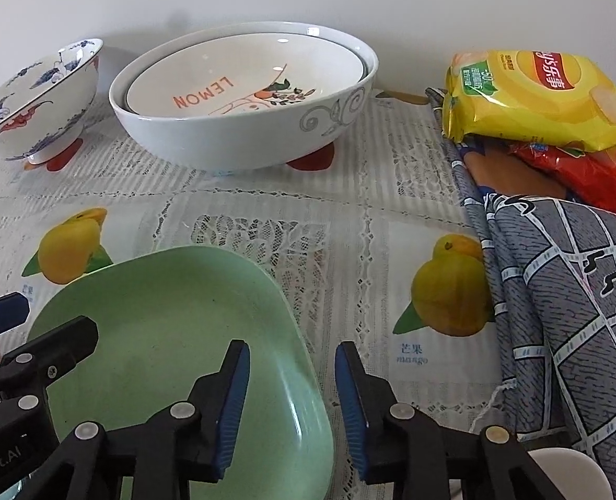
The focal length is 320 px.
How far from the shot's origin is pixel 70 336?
0.106 meters

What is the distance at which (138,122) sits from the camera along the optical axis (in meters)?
0.155

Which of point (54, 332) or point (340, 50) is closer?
point (54, 332)

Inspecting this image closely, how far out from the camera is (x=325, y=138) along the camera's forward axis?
18.7cm

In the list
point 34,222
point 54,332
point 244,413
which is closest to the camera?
point 54,332

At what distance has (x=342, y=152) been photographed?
9.37 inches

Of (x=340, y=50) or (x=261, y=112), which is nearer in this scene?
(x=261, y=112)

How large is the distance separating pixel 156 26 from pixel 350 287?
343mm

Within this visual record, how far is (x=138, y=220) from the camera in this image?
190 millimetres

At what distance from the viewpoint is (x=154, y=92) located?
0.223 metres

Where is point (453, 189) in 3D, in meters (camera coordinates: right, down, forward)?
(0.109, -0.047, 0.222)

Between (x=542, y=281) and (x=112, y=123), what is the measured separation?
0.375 metres

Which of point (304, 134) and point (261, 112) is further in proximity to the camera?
point (304, 134)

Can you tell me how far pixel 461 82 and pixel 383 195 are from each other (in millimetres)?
121

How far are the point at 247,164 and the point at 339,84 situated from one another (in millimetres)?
108

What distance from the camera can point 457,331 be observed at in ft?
0.519

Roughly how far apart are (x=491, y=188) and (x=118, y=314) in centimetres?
25.5

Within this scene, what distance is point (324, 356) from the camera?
0.149 m

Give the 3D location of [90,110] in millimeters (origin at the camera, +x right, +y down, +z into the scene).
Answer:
(-255, -172, 293)

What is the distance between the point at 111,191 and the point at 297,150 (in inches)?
5.75

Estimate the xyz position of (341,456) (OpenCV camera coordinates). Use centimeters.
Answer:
(1.6, 9.1, 12.2)

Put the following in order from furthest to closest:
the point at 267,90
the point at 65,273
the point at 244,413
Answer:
the point at 267,90 → the point at 65,273 → the point at 244,413

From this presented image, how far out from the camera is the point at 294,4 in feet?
0.838
